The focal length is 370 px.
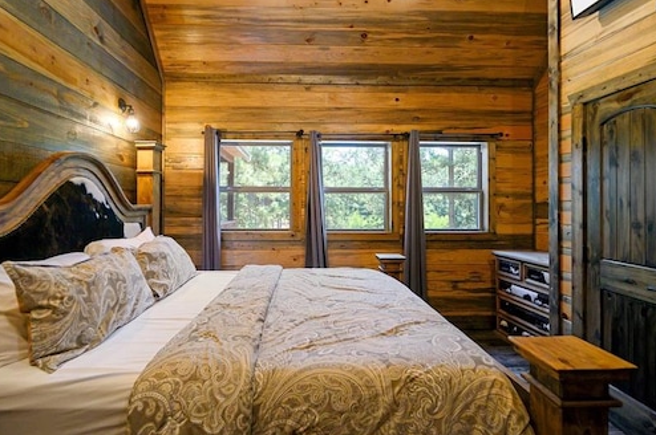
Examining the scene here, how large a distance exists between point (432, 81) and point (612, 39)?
194 centimetres

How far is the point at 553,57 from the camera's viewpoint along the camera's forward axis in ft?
8.94

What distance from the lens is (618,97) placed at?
223 cm

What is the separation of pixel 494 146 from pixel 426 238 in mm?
1243

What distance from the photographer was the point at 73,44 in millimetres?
2202

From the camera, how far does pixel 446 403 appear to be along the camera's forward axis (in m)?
1.21

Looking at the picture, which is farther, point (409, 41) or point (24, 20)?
point (409, 41)

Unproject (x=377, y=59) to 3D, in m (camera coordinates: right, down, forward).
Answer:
(0.50, -1.66, 3.85)

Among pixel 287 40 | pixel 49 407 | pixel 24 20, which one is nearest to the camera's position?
pixel 49 407

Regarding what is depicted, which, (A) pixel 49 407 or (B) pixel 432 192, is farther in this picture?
(B) pixel 432 192

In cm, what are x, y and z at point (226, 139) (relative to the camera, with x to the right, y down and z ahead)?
(-110, -84, 391)

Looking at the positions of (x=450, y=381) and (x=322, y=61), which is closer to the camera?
(x=450, y=381)

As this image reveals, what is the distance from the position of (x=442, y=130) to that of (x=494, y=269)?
1589mm

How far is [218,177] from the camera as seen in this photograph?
3.82 m

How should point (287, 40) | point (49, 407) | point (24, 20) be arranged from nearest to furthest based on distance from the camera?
1. point (49, 407)
2. point (24, 20)
3. point (287, 40)

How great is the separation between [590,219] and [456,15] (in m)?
2.28

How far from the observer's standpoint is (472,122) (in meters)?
4.13

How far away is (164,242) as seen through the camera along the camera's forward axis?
2549 mm

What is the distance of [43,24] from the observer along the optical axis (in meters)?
1.90

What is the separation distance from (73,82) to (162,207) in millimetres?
1819

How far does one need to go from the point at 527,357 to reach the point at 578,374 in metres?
0.14

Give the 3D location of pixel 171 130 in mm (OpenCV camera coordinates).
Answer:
(-1669, -931, 3833)

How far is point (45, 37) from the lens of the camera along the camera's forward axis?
1929mm
